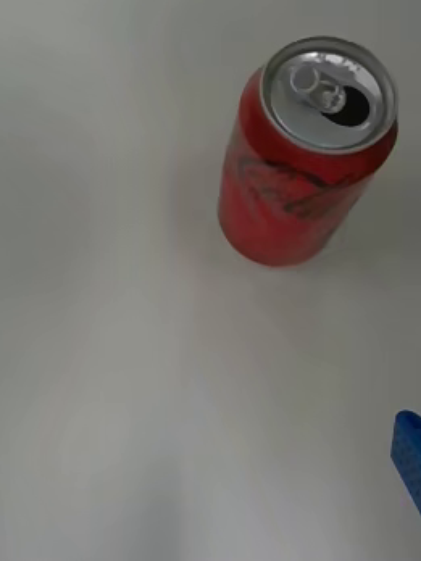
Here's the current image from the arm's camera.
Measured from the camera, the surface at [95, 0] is 40 cm away.
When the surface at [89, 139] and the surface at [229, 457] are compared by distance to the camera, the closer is the surface at [229, 457].
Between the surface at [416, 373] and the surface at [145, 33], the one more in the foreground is the surface at [416, 373].
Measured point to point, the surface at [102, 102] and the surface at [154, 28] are 7 cm apart.
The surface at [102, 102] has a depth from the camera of 38 cm.
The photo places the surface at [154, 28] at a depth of 40 cm.
